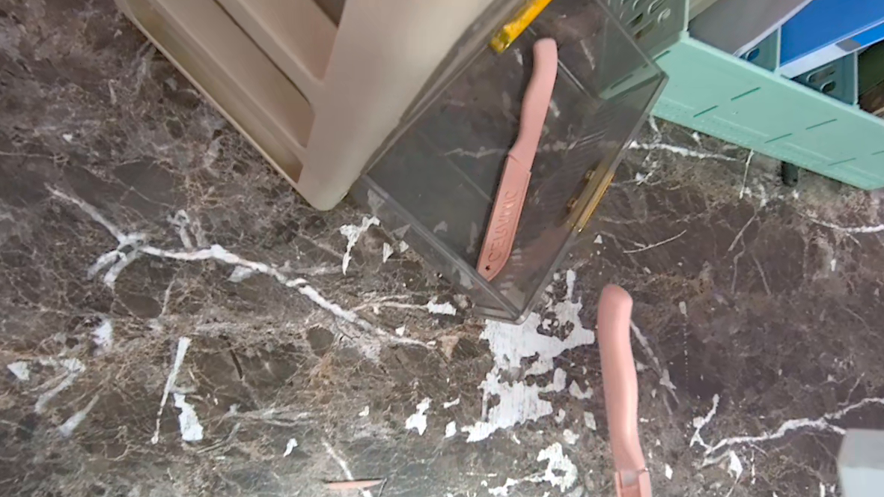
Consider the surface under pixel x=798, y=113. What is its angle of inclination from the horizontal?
90 deg
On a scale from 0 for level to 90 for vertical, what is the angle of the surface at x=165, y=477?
0 deg
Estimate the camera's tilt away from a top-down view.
19 deg
